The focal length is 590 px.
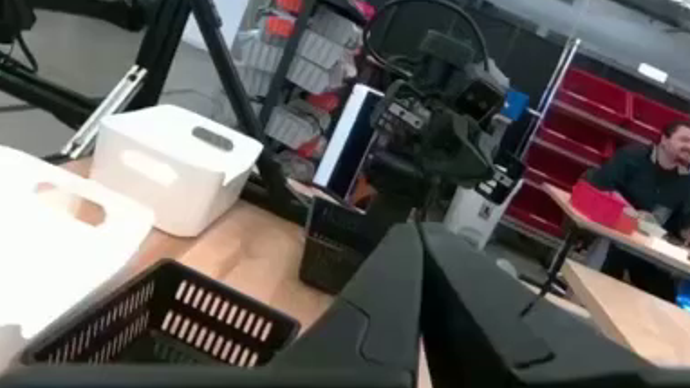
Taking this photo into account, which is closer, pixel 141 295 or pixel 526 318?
pixel 526 318

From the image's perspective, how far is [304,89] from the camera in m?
2.831

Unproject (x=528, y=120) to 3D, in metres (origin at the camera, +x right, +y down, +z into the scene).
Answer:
(1.367, -0.555, 4.315)

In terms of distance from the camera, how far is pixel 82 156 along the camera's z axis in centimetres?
68.3

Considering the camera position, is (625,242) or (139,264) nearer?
(139,264)

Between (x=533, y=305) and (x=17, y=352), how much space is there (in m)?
0.285

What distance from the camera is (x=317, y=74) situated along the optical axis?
9.139 ft

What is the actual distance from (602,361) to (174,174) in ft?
1.781

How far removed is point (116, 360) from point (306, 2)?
245.4 cm

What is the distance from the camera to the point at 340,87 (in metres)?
3.057

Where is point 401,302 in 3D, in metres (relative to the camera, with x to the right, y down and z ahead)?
(0.007, 0.013, 0.074)

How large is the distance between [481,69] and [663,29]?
169.22 inches

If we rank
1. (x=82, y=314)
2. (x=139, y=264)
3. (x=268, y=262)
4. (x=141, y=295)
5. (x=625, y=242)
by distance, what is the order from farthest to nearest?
(x=625, y=242) → (x=268, y=262) → (x=139, y=264) → (x=141, y=295) → (x=82, y=314)

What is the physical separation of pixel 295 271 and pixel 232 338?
20.8cm

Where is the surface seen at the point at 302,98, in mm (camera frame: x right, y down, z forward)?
(-216, -494, 2988)

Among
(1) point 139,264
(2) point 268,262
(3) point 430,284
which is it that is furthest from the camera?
(2) point 268,262

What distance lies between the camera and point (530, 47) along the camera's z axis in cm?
424.9

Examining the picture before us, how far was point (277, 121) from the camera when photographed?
288.1 cm

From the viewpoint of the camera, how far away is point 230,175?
629 mm

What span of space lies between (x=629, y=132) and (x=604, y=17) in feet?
2.859

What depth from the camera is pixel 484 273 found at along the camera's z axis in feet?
0.272

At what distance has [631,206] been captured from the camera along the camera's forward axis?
9.250 feet

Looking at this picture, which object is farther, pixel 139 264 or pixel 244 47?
pixel 244 47
